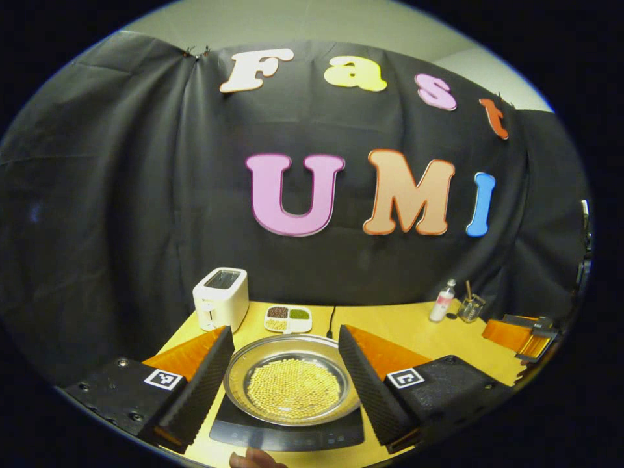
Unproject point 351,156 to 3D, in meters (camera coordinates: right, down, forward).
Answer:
(0.130, -0.275, 0.612)

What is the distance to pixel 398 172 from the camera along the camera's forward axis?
0.61 metres

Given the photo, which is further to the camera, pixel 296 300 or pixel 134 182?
pixel 296 300

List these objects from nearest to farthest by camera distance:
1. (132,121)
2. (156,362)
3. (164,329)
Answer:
(156,362), (132,121), (164,329)

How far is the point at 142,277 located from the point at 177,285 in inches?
6.68

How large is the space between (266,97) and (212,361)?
0.79m

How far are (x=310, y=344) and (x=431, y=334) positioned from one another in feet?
1.55

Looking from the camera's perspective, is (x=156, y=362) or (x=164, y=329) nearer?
(x=156, y=362)

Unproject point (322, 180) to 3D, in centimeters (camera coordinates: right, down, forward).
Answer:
(3.6, -18.9, 62.8)

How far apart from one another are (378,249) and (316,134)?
47.8 centimetres

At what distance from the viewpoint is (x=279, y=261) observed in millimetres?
704

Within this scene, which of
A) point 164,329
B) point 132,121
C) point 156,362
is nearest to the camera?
point 156,362

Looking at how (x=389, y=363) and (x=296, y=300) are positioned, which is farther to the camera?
(x=296, y=300)

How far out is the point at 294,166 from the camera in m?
0.62

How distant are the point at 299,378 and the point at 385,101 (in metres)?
0.93

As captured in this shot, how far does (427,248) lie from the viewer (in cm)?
70.5

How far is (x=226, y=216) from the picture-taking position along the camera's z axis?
661mm

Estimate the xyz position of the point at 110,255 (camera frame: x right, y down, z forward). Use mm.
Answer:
(-594, 69, 396)

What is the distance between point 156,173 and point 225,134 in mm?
295

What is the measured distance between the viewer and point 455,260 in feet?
2.37

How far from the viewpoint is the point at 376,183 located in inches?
24.90

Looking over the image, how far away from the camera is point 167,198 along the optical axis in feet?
2.02

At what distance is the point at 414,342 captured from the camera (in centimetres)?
53.7
